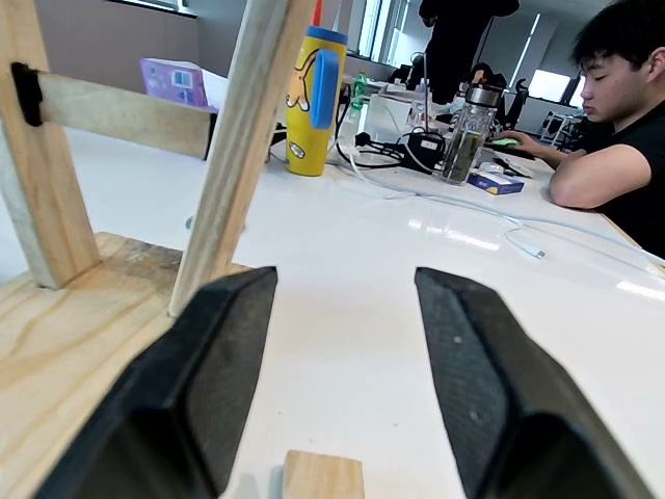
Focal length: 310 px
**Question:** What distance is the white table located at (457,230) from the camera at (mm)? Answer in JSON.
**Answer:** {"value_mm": 466}

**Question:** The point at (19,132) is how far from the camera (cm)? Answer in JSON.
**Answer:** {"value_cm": 16.4}

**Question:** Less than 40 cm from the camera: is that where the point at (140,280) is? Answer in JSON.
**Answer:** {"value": true}

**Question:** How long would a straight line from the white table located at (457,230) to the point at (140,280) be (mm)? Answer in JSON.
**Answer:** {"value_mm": 405}

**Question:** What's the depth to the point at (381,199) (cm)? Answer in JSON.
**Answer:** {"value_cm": 51.9}

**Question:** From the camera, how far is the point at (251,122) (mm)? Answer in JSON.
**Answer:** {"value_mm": 149}

